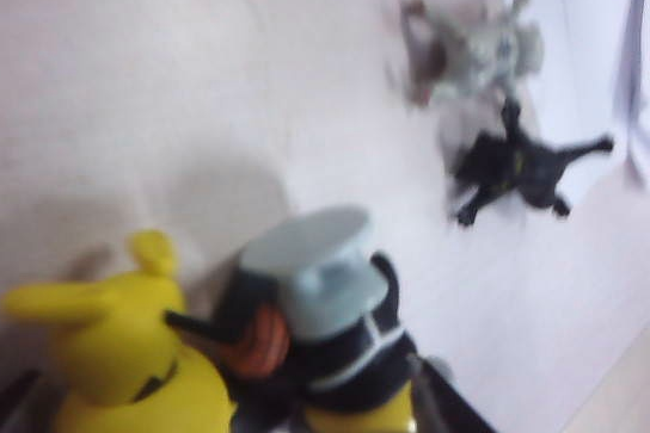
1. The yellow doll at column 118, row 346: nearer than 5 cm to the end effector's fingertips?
Yes.
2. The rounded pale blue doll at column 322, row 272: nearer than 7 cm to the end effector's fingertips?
Yes.
